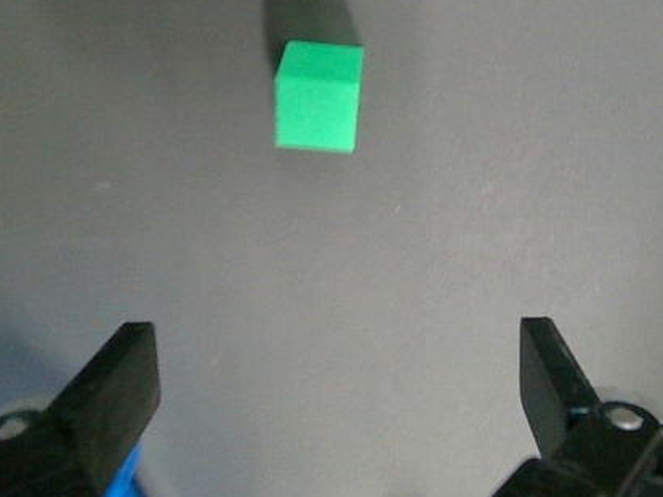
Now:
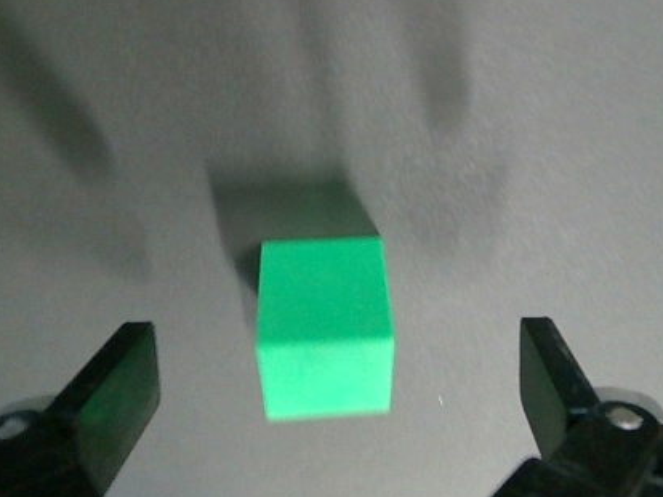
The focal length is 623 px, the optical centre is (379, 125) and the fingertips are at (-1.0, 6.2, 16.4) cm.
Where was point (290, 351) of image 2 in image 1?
[297, 85]
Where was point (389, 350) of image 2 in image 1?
[356, 96]
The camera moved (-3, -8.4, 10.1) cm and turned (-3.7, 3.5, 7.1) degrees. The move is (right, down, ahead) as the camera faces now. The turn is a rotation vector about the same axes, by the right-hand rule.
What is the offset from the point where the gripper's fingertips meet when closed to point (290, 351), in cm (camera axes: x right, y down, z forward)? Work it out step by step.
Match in image 1: (297, 85)
Lens distortion: small
Corrected for the turn = (297, 85) rotated by (3.7, -3.5, -7.1) degrees = (250, 57)
Parallax in y = 57 - 351 = -294 px
Pixels from centre = 57 - 125 = -68 px
Depth = (focal length * move down - pixels from centre * move ahead) / parallax = (623 * (-8.4) - (-68) * 10.1) / (-294) = (-5233.2 - (-686.8)) / (-294) = -4546.4 / (-294) = 15.5 cm
Right of the camera = (x - centre x) * depth / focal length = (290 - 379) * 15.5 / 623 = -2.2 cm
Down from the camera = (y - centre y) * depth / focal length = (351 - 125) * 15.5 / 623 = 5.6 cm
Offset = (right, down, depth) - fingertips = (-2.2, 5.6, 15.5) - (-1.0, 6.2, 16.4) = (-1.2, -0.6, -0.9) cm
Would the fingertips close on that exact spot? yes
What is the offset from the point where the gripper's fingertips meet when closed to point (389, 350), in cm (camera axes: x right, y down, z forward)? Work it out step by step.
Match in image 1: (356, 96)
Lens distortion: small
Corrected for the turn = (356, 96) rotated by (3.7, -3.5, -7.1) degrees = (312, 61)
Parallax in y = 61 - 350 = -289 px
Pixels from centre = 61 - 125 = -64 px
Depth = (focal length * move down - pixels from centre * move ahead) / parallax = (623 * (-8.4) - (-64) * 10.1) / (-289) = (-5233.2 - (-646.4)) / (-289) = -4586.8 / (-289) = 15.9 cm
Right of the camera = (x - centre x) * depth / focal length = (389 - 379) * 15.9 / 623 = 0.3 cm
Down from the camera = (y - centre y) * depth / focal length = (350 - 125) * 15.9 / 623 = 5.7 cm
Offset = (right, down, depth) - fingertips = (0.3, 5.7, 15.9) - (-1.0, 6.2, 16.4) = (1.3, -0.5, -0.5) cm
Would the fingertips close on that exact spot? yes
